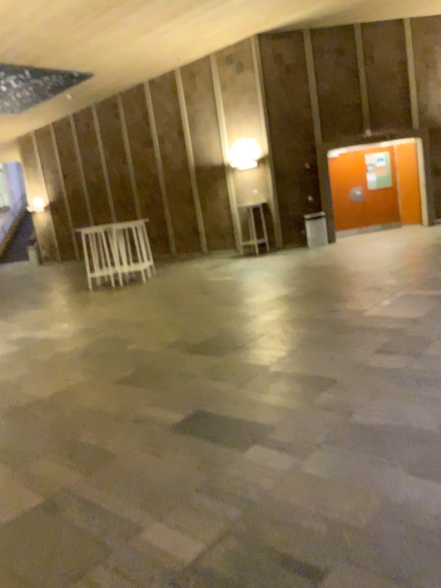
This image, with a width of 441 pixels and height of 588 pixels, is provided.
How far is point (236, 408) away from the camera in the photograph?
119 inches

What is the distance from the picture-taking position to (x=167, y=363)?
4.13 m

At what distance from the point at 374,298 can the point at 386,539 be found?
350cm

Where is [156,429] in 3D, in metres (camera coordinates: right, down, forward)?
(-0.37, 0.83, 2.90)

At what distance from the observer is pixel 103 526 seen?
2043mm

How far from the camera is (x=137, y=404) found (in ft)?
10.9

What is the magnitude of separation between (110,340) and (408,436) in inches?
127

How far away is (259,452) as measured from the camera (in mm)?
2457

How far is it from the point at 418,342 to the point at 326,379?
35.4 inches

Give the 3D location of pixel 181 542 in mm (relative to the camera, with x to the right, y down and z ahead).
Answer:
(-143, 957, 1857)

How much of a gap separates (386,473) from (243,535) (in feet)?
2.28

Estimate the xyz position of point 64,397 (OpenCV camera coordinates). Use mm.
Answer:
(-1157, 819, 3682)

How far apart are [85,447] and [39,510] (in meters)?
0.59

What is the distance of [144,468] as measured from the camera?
2.47m

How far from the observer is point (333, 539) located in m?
1.75

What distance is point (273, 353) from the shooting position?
401 cm

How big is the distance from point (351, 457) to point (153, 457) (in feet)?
3.29

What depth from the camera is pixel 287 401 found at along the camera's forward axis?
119 inches
